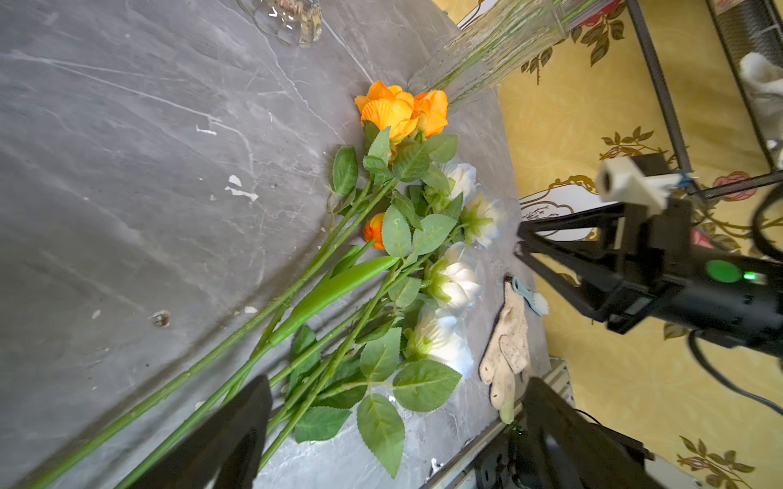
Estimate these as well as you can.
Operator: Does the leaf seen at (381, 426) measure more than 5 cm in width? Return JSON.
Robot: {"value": false}
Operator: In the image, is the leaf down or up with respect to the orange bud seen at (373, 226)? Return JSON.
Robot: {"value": "down"}
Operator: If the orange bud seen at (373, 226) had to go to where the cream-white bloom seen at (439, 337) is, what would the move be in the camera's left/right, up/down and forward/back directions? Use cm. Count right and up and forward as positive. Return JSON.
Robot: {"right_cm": 6.5, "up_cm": -10.3, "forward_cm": -0.9}
